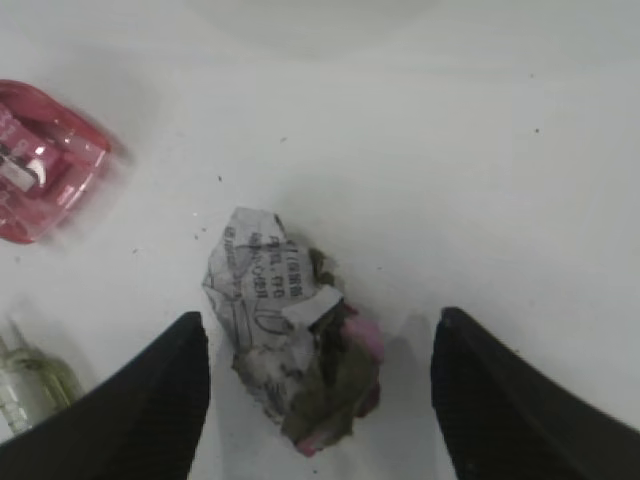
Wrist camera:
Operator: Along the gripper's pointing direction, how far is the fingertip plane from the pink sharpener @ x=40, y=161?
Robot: roughly 0.025 m
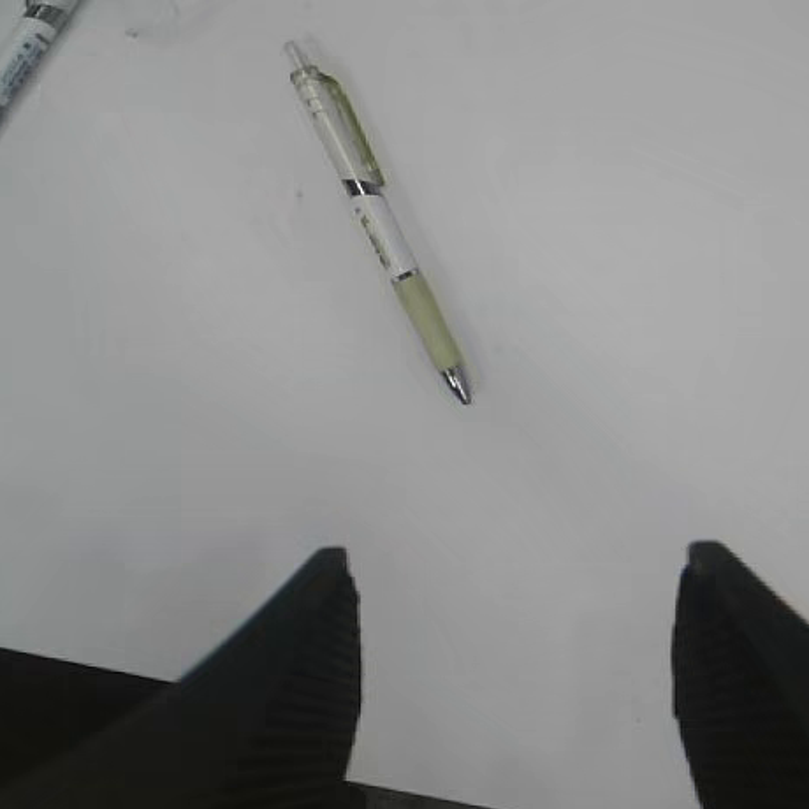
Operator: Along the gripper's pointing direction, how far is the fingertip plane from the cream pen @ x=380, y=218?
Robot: roughly 0.225 m
